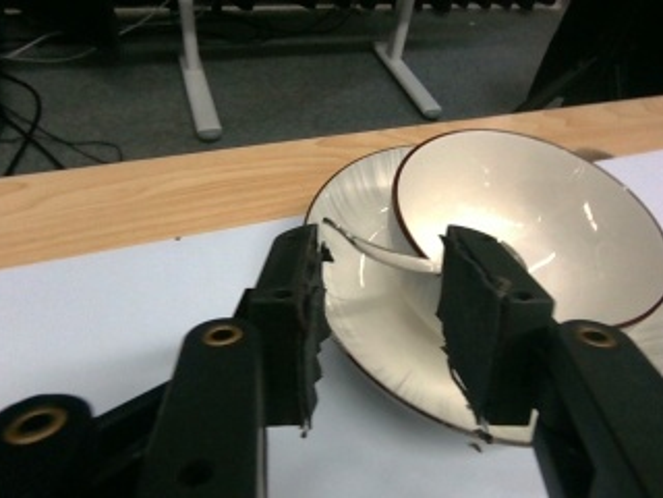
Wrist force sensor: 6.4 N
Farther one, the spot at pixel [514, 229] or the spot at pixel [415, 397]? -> The more distant is the spot at pixel [514, 229].
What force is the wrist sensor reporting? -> The wrist sensor is reporting a force of 6.4 N.
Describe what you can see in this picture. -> Two black gripper jaws reach over a table toward a stack of glossy off-white dishes with dark rims. A pale utensil handle sticks out between the jaws. Behind the table there is a grey floor with metal furniture legs and some black cables.
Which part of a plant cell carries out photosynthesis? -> The chloroplast
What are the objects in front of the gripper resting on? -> A wooden table partly covered in white
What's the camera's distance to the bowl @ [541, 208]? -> 221 millimeters.
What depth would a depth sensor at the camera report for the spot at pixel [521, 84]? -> 1789 millimeters, roughly.
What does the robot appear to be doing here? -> The gripper seems to be reaching for the handle of a utensil resting among the dishes.
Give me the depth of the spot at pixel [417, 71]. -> It's roughly 1748 millimeters from the lens.
